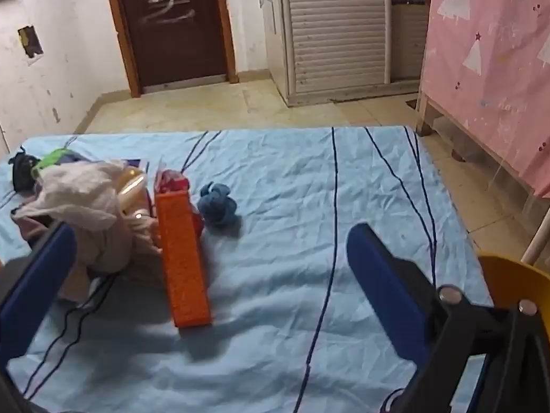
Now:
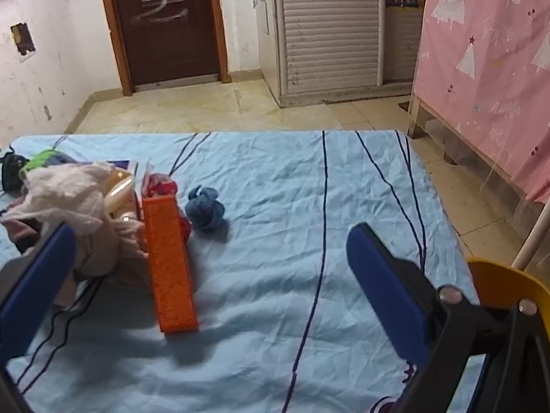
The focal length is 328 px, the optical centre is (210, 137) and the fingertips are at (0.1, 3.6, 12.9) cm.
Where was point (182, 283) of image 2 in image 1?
[196, 278]
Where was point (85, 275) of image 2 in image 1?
[98, 272]
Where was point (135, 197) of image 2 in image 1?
[147, 194]
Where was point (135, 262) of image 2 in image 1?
[149, 258]
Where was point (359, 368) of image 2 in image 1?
[372, 360]
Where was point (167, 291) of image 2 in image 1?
[180, 286]
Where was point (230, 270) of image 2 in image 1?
[243, 264]
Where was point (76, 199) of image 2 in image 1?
[90, 195]
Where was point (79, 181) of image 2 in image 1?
[93, 178]
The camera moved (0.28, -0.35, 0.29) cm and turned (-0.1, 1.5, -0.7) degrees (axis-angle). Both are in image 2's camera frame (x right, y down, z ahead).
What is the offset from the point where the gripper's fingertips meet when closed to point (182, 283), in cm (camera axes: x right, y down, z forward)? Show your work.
In image 1: (196, 278)
Lens distortion: too large to triangulate
Depth ≈ 19.0 cm
Right of the camera ≈ -1.8 cm
Down from the camera ≈ 9.1 cm
From the fingertips = (right, down, depth) - fingertips = (-1.8, 9.1, 19.0) - (0.1, 3.6, 12.9) = (-1.9, 5.5, 6.1) cm
Between the fingers? no
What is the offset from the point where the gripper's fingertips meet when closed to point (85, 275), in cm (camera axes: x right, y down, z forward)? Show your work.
In image 1: (98, 272)
Lens distortion: too large to triangulate
Depth ≈ 23.1 cm
Right of the camera ≈ -10.0 cm
Down from the camera ≈ 11.0 cm
From the fingertips = (right, down, depth) - fingertips = (-10.0, 11.0, 23.1) - (0.1, 3.6, 12.9) = (-10.1, 7.4, 10.2) cm
Between the fingers? no
